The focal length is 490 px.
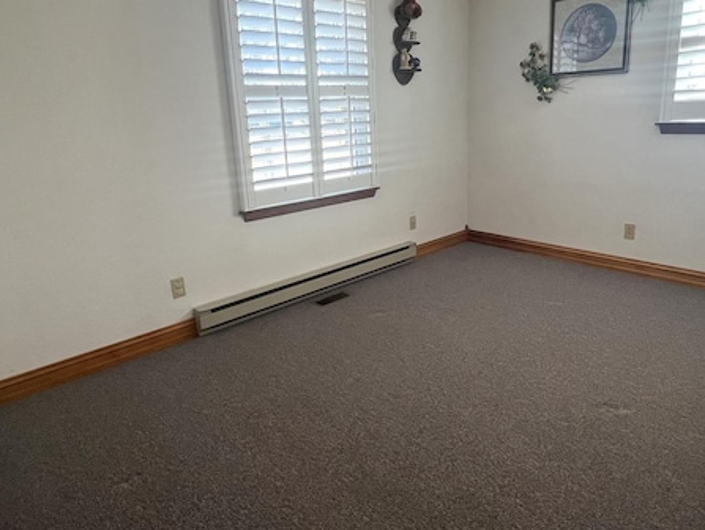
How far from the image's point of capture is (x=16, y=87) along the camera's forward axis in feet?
6.97

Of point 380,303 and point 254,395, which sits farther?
point 380,303

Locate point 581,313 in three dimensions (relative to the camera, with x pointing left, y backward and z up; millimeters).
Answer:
(-1365, -2870, -280)

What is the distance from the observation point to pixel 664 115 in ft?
9.97

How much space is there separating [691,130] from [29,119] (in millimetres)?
3665

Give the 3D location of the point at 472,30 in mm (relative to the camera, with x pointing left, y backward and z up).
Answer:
(-1023, -3949, 1996)

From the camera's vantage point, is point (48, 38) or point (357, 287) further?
point (357, 287)

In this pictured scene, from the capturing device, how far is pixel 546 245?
3.95m

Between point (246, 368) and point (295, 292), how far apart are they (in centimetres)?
81

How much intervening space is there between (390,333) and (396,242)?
128 cm

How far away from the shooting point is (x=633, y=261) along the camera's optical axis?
136 inches

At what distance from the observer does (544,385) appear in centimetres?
218

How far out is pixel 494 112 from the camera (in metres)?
4.00

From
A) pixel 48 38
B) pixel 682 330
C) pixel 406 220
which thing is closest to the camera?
pixel 48 38

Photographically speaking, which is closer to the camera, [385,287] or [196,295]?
[196,295]

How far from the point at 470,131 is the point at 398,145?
2.98 ft

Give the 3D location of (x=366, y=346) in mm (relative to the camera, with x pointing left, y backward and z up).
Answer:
(-82, -2654, -424)

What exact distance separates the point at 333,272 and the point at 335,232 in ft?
0.91

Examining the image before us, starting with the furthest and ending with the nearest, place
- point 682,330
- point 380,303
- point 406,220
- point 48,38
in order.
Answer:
1. point 406,220
2. point 380,303
3. point 682,330
4. point 48,38

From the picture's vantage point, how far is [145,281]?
105 inches

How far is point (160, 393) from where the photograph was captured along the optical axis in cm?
235

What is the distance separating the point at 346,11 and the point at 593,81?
183 centimetres

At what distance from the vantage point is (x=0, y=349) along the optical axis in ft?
7.63
